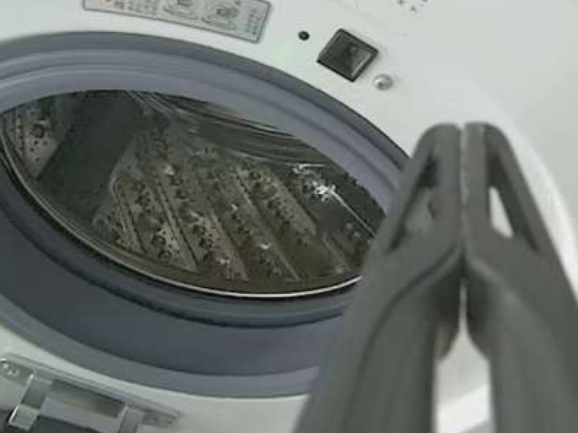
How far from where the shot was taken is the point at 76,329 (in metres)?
0.587

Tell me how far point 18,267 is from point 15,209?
4.2cm

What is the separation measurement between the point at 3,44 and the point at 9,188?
0.212 metres

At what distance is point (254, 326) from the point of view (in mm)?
639

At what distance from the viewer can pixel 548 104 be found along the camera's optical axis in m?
0.308

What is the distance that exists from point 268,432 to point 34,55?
391mm

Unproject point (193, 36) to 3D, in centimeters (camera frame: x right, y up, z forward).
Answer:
(-4.5, 8.5, 34.5)

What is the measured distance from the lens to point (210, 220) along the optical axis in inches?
32.52

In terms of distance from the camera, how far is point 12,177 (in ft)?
1.872

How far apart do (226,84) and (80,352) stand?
30.7 cm

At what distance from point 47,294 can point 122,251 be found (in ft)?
0.287

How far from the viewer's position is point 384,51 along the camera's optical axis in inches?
12.89

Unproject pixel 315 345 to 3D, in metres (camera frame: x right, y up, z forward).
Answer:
(0.022, -0.099, 0.590)

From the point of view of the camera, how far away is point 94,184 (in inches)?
28.50

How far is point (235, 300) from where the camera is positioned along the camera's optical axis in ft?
2.185

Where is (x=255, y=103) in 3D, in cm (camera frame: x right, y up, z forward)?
(-1.7, 5.7, 36.6)

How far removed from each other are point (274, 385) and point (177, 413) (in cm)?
9.8

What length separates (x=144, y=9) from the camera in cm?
33.9
